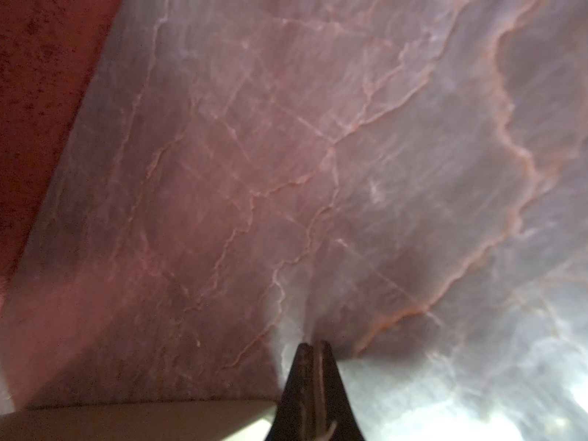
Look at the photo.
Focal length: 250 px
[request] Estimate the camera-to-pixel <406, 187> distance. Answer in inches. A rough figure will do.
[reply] It's 3 inches away.
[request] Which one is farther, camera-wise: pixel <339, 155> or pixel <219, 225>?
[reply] Pixel <219, 225> sits farther back.
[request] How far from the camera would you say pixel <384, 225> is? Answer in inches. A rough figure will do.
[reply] It's about 3 inches away.
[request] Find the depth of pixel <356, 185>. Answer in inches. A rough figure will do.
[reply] Close to 3 inches.
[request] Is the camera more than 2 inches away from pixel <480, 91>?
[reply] Yes
